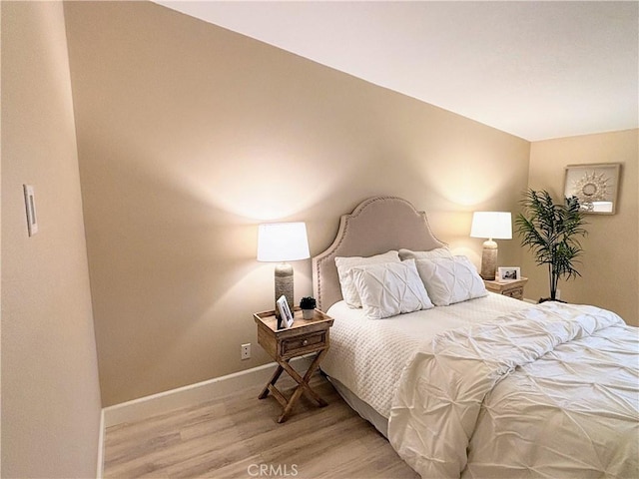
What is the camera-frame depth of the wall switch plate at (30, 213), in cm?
84.5
